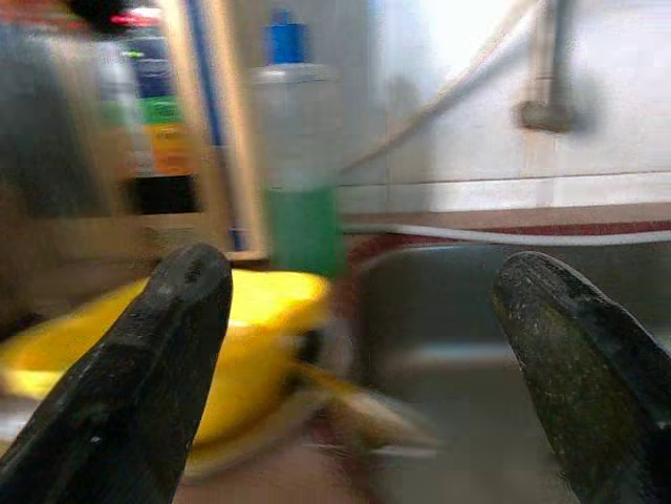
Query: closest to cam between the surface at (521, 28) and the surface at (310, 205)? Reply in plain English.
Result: Weighing the surface at (521, 28) against the surface at (310, 205) for camera distance, the nearer is the surface at (310, 205).
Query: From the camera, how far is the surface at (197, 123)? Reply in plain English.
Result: The camera sees the surface at (197, 123) at a depth of 0.319 m.
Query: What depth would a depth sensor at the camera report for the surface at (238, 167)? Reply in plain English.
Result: Relative to the camera, the surface at (238, 167) sits at a depth of 0.331 m.
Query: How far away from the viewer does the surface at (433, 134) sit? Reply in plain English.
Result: The range from the camera to the surface at (433, 134) is 0.487 m.
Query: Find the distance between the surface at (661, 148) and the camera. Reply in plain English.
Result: The image puts the surface at (661, 148) at a depth of 0.479 m.
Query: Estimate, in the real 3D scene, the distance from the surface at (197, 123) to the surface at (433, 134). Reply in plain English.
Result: The 3D distance between the surface at (197, 123) and the surface at (433, 134) comes to 0.278 m.
